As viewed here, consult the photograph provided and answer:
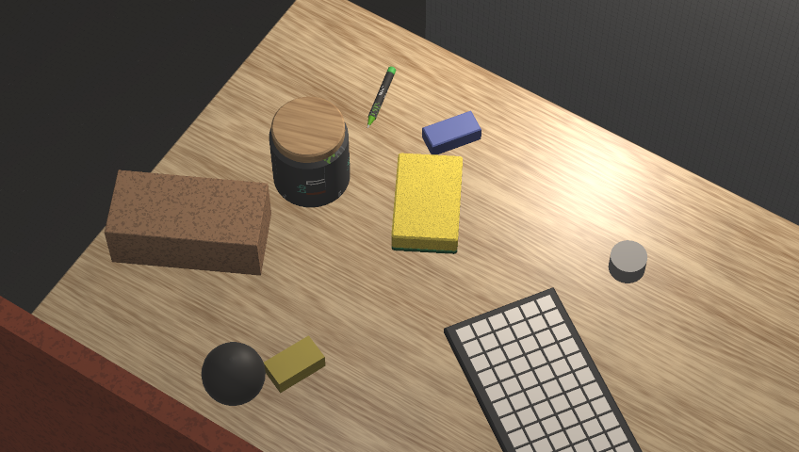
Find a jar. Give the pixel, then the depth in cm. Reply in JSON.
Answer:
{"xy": [309, 152], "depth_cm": 197.9}

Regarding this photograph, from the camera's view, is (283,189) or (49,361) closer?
(49,361)

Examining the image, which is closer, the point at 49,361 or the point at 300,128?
the point at 49,361

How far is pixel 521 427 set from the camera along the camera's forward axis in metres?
1.906

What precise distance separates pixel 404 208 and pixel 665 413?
363 millimetres

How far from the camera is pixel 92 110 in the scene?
3232 millimetres

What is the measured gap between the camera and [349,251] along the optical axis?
2034 millimetres

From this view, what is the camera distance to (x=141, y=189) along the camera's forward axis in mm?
2002

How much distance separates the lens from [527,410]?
75.31 inches

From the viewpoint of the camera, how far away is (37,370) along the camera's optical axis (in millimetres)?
1413

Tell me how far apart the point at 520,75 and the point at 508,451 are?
90.5 cm

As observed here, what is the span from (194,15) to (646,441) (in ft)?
5.501

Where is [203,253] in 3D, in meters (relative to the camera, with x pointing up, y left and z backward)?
(-0.030, 0.211, -1.990)

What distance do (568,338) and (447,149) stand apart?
0.280 m

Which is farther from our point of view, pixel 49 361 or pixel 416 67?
pixel 416 67

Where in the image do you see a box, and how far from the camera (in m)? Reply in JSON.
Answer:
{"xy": [188, 222], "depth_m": 1.980}

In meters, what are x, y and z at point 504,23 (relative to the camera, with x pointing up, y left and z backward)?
(0.287, -0.148, -2.596)

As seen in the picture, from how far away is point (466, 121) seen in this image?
210.0 cm

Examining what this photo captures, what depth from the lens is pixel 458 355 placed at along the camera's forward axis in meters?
1.951
